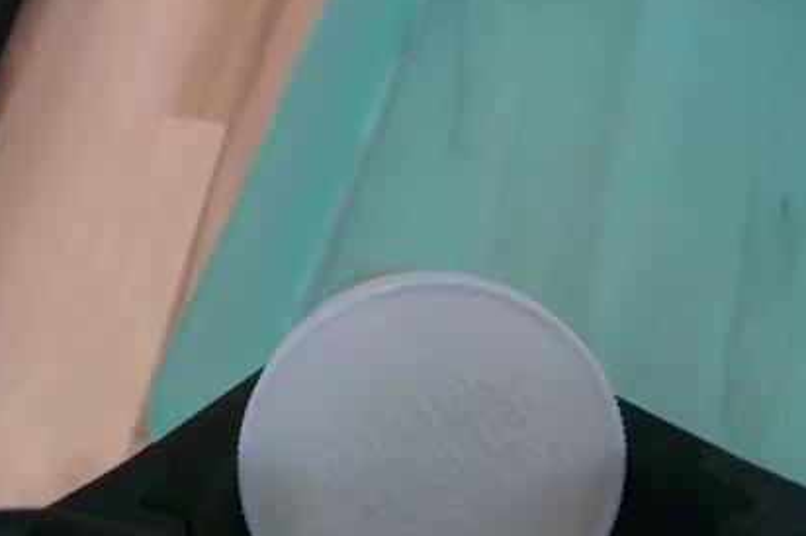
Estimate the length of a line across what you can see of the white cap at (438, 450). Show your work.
True size ≈ 4.4 cm
Opposite edges: (239, 450), (623, 450)
Size in the image = 623 - 239 = 384 px
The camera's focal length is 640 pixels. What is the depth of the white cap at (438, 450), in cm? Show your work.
Distance = focal length × true size / size in the image = 640 × 4.4 / 384 = 7.3 cm
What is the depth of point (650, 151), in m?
0.21
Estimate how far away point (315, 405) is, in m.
0.07
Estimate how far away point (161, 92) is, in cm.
22.4
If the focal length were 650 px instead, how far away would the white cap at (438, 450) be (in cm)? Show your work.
Distance = focal length × true size / size in the image = 650 × 4.4 / 384 = 7.4 cm
